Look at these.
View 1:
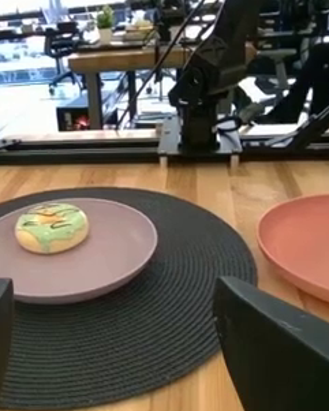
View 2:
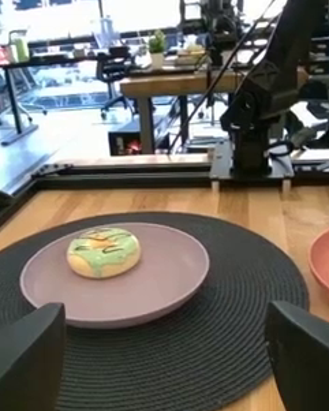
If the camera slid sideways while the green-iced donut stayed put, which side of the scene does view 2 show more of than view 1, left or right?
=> left
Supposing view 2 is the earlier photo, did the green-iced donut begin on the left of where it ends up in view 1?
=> no
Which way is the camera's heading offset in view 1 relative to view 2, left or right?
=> right
